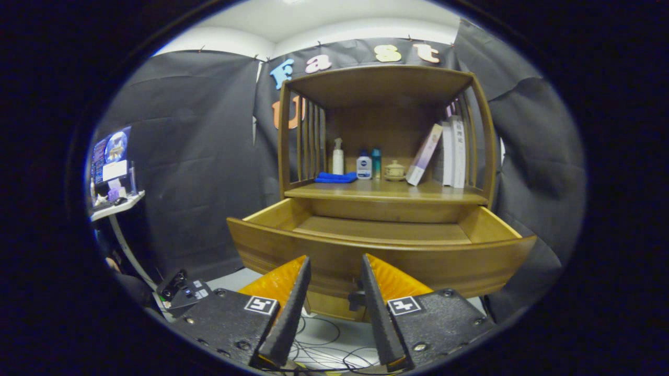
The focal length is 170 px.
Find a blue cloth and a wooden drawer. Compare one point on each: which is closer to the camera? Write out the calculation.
Blue cloth: pixel (326, 178), depth ≈ 62.5 cm
Wooden drawer: pixel (440, 256), depth ≈ 16.1 cm
Depths: 16.1 < 62.5
Closer to the camera: wooden drawer
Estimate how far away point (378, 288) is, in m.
0.087
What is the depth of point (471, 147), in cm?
38.2
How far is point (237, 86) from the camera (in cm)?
87.8
